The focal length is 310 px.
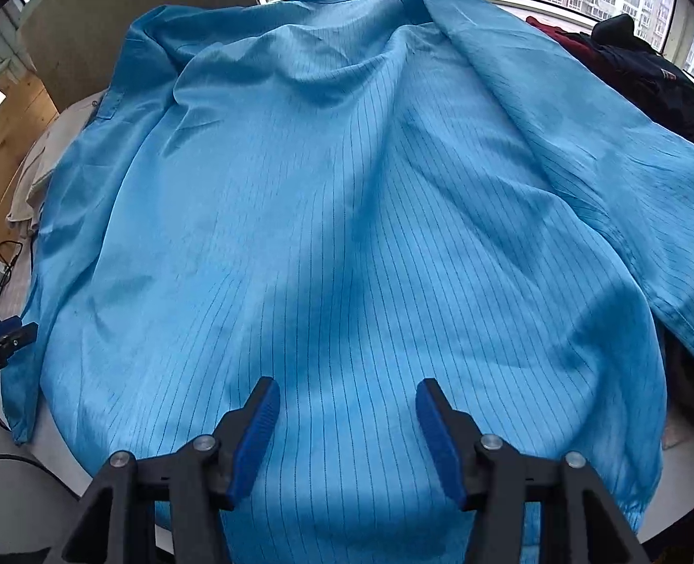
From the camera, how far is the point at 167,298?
181 millimetres

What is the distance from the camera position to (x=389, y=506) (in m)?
0.092

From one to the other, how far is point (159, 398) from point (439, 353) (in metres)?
0.144

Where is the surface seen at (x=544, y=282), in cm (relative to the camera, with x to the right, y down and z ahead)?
(11.0, -0.2, 14.2)

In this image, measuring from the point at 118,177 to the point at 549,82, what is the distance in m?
0.445

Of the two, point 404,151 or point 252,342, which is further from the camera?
point 404,151

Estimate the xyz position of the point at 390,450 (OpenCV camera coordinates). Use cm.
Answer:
(1.8, 6.8, 10.8)

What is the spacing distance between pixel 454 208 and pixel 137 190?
280 millimetres

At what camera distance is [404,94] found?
218 mm

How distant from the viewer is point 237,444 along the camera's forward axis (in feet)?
0.237

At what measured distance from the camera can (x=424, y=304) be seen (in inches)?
5.97

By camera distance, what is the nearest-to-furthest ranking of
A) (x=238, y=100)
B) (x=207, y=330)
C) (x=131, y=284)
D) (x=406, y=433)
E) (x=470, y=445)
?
(x=470, y=445), (x=406, y=433), (x=207, y=330), (x=131, y=284), (x=238, y=100)

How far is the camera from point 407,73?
0.233m

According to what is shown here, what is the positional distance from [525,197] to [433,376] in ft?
0.403

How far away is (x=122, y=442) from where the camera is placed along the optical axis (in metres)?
0.108

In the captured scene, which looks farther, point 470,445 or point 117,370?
point 117,370

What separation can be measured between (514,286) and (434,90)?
0.182 meters

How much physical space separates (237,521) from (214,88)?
38.9cm

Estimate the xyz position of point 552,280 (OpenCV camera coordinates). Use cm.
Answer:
(11.3, -0.3, 13.9)

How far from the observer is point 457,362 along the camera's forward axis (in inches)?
5.37

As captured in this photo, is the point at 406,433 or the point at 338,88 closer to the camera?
the point at 406,433

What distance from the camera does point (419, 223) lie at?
170 millimetres

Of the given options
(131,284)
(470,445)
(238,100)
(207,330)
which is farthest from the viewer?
(238,100)
